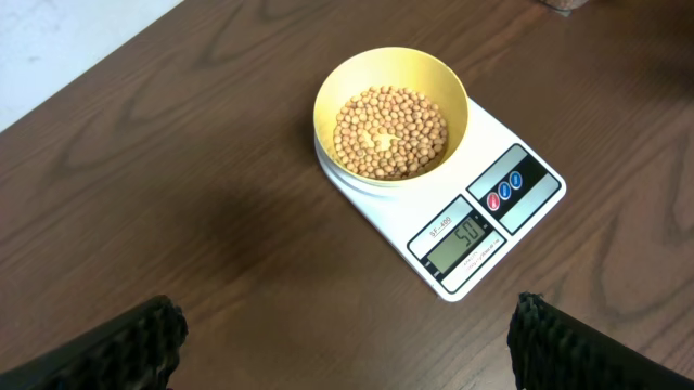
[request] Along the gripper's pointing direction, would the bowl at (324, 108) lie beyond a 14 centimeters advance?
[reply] Yes.
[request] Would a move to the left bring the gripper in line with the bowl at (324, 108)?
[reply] Yes.
